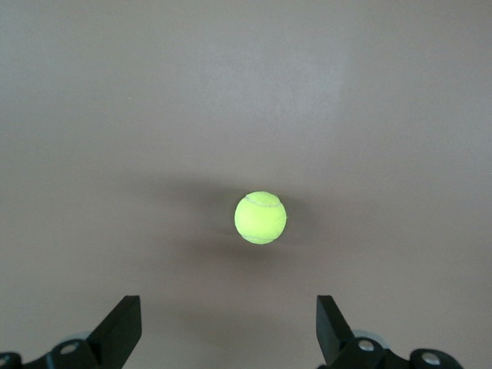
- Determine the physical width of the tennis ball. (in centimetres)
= 6.4
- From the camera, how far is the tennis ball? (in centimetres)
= 35.9
